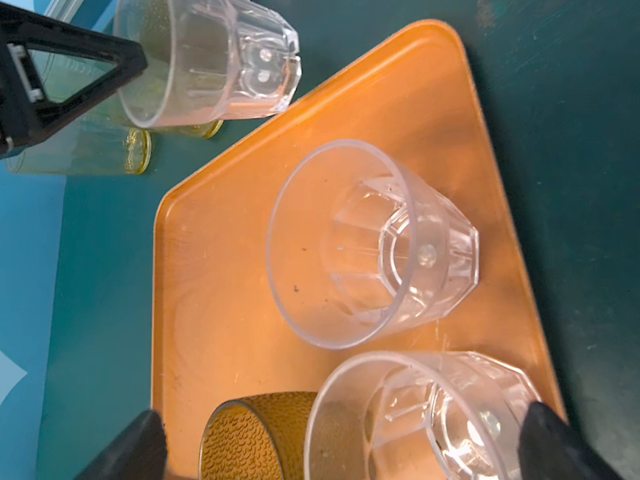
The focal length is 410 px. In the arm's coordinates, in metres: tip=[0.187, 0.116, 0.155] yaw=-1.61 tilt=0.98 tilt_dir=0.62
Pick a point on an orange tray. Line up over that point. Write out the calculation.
Orange tray: pixel (399, 101)
Going straight down, the gripper lands at: (450, 390)
Gap right in the image: about -0.066 m
Gap up in the image: about 0.153 m
Image right, in the arm's axes = (cos(yaw), sin(yaw)) = (cos(-1.61), sin(-1.61)) = (-0.039, -0.999)
Image up, in the arm's axes = (-sin(yaw), cos(yaw)) = (0.999, -0.039)
Move = gap right * image right + gap up * image up = -0.066 * (-0.039, -0.999) + 0.153 * (0.999, -0.039) = (0.155, 0.060) m
New position = tip + move = (0.187, 0.116) + (0.155, 0.060) = (0.342, 0.176) m
Length of the move = sqrt(0.155^2 + 0.060^2) = 0.166 m
Lined up already (within 0.02 m)? 0.166 >= 0.02, so no
